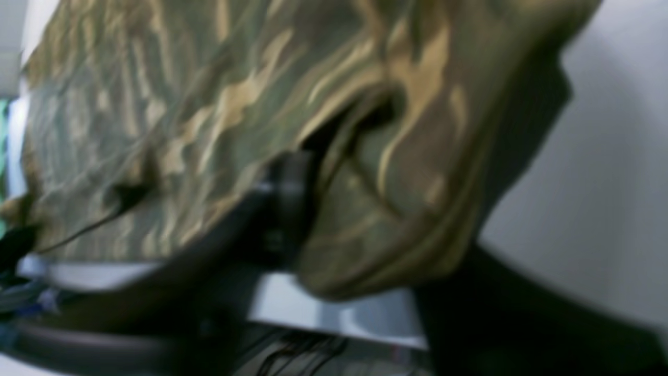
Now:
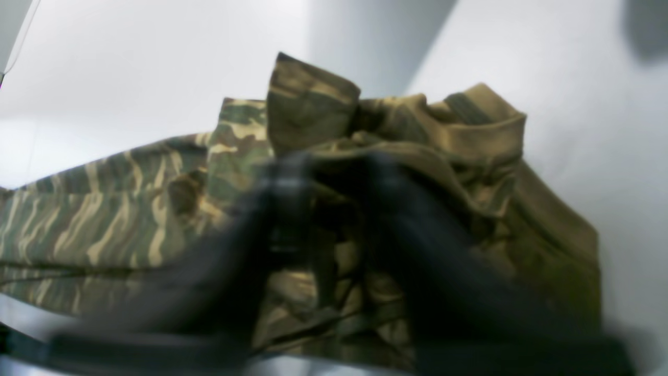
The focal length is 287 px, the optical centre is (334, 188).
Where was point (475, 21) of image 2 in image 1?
out of view
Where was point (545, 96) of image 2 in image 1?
out of view
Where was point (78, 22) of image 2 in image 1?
out of view
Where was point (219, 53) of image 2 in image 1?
out of view
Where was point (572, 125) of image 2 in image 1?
out of view
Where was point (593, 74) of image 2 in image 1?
out of view
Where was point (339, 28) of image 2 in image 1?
out of view
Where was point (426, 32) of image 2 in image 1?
out of view
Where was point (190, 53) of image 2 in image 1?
out of view
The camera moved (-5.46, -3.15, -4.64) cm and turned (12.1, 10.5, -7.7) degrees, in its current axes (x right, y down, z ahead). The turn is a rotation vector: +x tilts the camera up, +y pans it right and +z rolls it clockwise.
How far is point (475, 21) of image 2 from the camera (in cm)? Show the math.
In image 1: out of view, so can't triangulate
Depth by eye ≈ 20.2 cm
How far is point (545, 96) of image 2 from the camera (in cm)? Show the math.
In image 1: out of view, so can't triangulate
Depth by eye ≈ 17.6 cm
